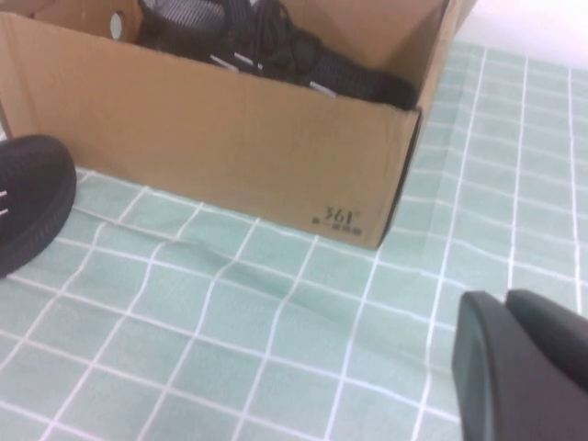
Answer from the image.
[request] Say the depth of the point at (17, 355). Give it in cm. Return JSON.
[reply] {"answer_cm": 33.3}
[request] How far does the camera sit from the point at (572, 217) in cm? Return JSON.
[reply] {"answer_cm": 45.9}
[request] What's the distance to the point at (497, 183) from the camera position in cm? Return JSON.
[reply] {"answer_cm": 48.2}
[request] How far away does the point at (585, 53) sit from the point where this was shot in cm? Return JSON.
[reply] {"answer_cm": 64.4}
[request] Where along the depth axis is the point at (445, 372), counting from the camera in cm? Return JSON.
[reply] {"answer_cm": 33.8}
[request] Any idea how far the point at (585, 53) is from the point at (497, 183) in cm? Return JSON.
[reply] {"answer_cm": 28.0}
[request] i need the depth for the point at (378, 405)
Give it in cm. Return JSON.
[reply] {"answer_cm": 32.0}
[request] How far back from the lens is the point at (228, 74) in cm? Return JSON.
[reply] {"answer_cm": 33.7}
